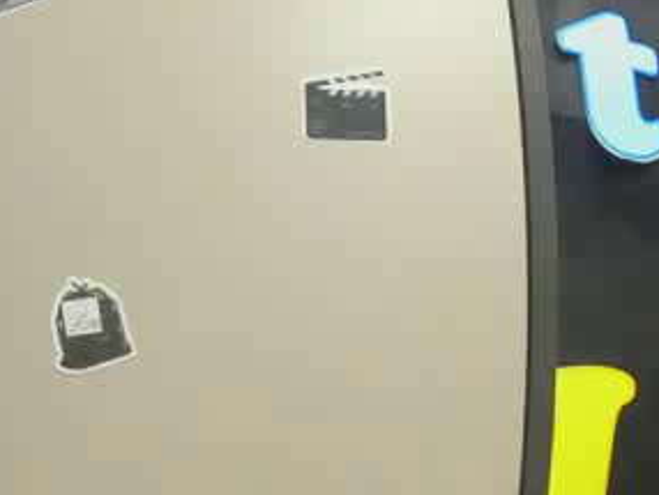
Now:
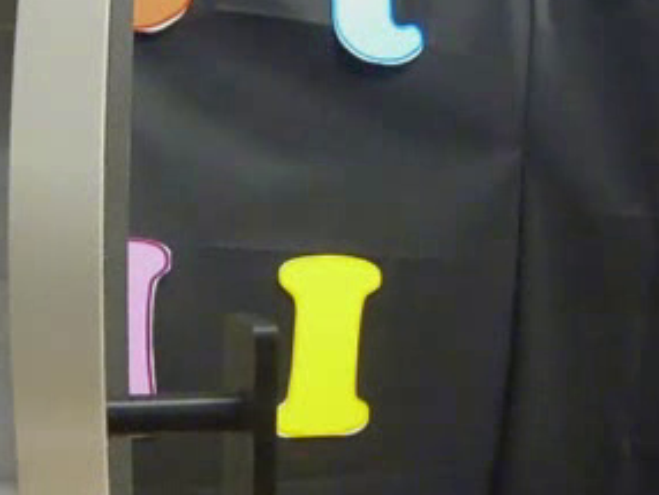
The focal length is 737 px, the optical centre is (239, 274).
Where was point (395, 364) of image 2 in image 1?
[641, 479]
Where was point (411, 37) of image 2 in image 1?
[658, 132]
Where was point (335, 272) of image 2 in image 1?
[593, 384]
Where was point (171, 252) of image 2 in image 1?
hidden
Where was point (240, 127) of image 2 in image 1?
hidden
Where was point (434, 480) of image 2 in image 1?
out of view
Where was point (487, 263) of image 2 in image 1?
out of view
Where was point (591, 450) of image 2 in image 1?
out of view
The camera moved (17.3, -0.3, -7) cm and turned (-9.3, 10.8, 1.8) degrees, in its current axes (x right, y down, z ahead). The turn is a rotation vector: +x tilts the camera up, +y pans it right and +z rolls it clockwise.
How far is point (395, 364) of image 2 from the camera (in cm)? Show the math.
In image 1: (641, 479)
Lens distortion: too large to triangulate
Estimated depth ≈ 119.7 cm
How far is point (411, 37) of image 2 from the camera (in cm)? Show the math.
In image 1: (658, 132)
Lens distortion: too large to triangulate
Estimated depth ≈ 116.8 cm
